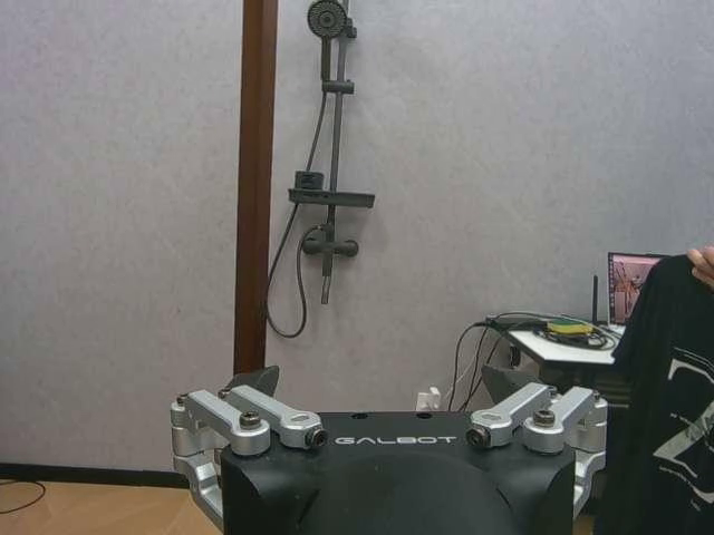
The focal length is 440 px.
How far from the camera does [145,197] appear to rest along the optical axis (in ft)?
4.989

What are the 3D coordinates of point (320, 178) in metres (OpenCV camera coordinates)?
(-0.124, -0.310, 1.436)

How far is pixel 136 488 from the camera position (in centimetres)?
162.0

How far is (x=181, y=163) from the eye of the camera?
1.507 m

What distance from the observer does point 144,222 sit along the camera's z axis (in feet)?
5.021

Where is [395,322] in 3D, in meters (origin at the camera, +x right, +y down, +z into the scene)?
(0.130, 0.173, 1.572)

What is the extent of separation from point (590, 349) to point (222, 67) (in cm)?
142.9

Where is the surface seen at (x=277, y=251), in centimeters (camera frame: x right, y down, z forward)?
(-28.1, -7.8, 152.1)

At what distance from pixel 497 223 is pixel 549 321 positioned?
1.275 ft

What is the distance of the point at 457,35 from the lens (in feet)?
4.783

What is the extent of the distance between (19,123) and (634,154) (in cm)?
210.9

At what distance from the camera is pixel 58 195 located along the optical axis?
4.992 feet

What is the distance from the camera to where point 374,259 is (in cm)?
154.5

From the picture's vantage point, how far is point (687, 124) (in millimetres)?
1491

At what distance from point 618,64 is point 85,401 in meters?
2.220

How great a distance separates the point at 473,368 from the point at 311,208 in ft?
2.617

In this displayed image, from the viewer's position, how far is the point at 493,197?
4.991ft

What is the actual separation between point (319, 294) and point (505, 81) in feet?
3.161
